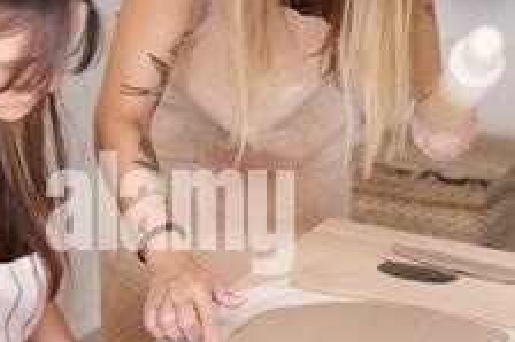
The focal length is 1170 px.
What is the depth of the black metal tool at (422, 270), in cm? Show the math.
Opposite edges: (378, 265), (455, 280)
Real size across the view ≈ 9.4 cm
Apparent size = √((455 − 378)² + (280 − 265)²) = 78 px
Depth = focal length × real size ÷ apparent size = 1170 × 9.4 ÷ 78 = 141.0 cm
